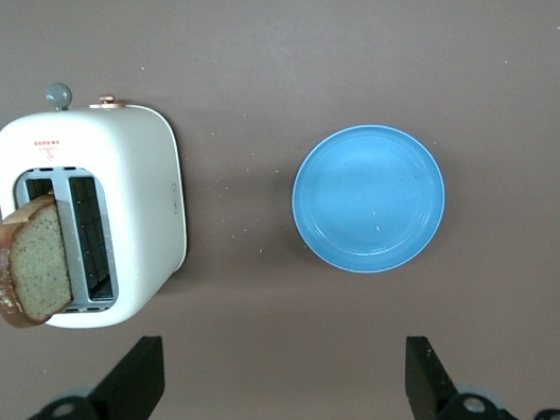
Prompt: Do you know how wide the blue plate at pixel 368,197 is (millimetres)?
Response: ~200 mm

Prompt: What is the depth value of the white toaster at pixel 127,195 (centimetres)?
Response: ~40 cm

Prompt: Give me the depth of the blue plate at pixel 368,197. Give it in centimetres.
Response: ~55 cm

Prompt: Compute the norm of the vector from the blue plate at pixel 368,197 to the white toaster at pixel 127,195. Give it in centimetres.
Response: ~30 cm

